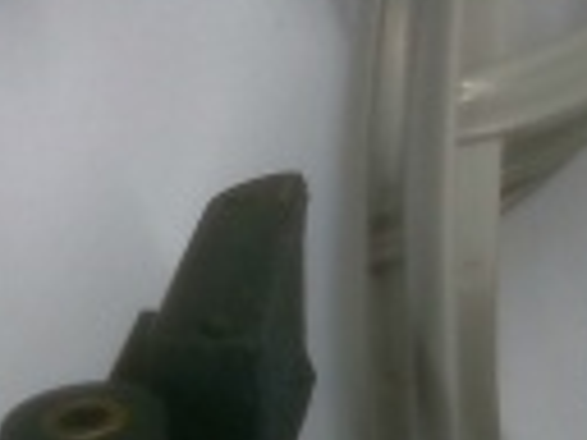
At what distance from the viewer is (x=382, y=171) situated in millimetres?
142

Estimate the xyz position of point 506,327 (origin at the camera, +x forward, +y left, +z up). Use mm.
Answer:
(142, -31, -15)

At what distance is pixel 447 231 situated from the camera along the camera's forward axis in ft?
0.354

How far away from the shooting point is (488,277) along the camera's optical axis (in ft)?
0.339

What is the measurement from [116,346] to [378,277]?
3.7 cm

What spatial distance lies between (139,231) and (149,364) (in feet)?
0.235

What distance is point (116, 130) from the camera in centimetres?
15.0

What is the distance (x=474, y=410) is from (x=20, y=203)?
0.254ft

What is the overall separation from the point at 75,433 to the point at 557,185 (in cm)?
9.8

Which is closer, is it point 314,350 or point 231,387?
point 231,387

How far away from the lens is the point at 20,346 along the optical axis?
0.457 ft

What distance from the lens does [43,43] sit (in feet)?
0.507

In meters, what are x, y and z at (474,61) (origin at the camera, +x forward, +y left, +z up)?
(0.123, -0.023, 0.020)

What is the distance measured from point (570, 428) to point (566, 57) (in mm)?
52

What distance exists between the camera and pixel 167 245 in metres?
0.145

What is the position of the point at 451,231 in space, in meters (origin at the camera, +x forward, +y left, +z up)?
(0.108, -0.017, -0.001)

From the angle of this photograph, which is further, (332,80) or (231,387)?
(332,80)

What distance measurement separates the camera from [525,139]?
12.6 centimetres

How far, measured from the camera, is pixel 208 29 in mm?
156

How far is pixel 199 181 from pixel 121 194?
1.1 centimetres
